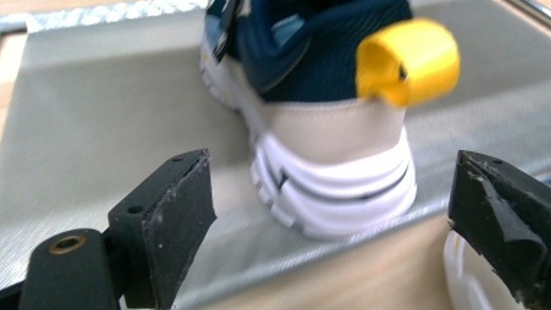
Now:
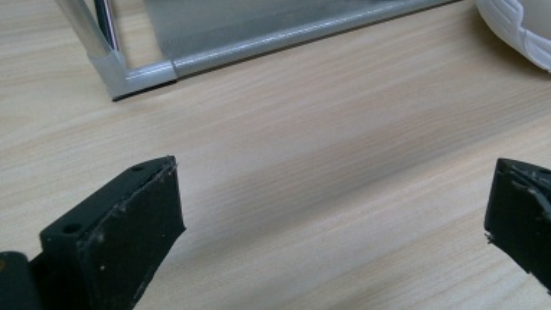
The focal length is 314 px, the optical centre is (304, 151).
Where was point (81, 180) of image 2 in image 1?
out of view
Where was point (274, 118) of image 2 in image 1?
out of view
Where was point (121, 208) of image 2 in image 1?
on the gripper
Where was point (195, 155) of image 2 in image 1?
out of view
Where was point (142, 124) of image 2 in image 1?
out of view
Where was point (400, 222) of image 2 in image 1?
out of view
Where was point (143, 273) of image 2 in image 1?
on the gripper
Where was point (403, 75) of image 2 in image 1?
out of view
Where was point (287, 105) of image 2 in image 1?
out of view
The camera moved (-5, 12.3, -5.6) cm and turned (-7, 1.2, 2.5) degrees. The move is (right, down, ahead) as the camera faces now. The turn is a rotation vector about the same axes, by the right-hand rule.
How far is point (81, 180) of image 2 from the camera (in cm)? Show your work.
Match in image 1: out of view, so can't triangulate
Estimated depth ≈ 14.5 cm
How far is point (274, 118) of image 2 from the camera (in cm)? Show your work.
Match in image 1: out of view, so can't triangulate
Estimated depth ≈ 16.8 cm
